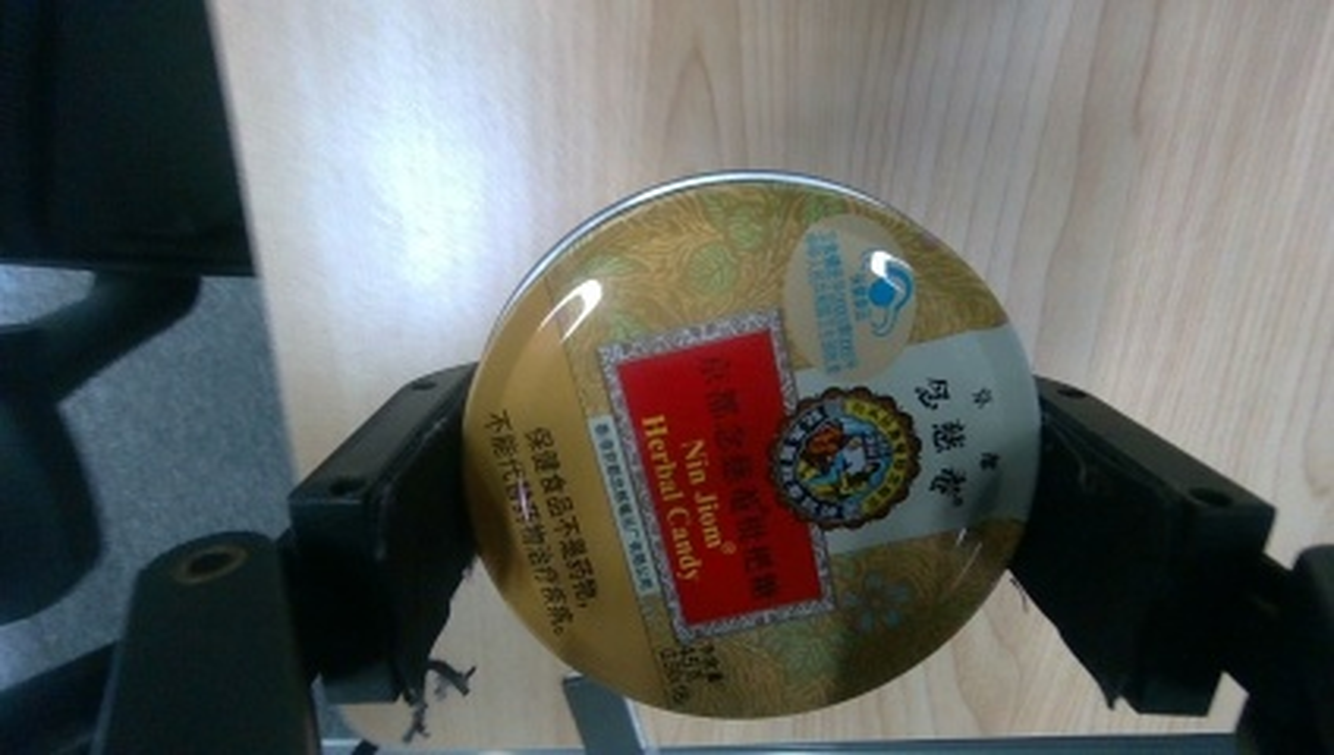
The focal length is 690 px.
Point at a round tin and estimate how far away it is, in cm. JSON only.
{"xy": [753, 416], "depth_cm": 7.7}
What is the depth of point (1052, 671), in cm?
26.3
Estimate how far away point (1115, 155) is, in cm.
20.0
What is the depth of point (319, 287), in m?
0.203
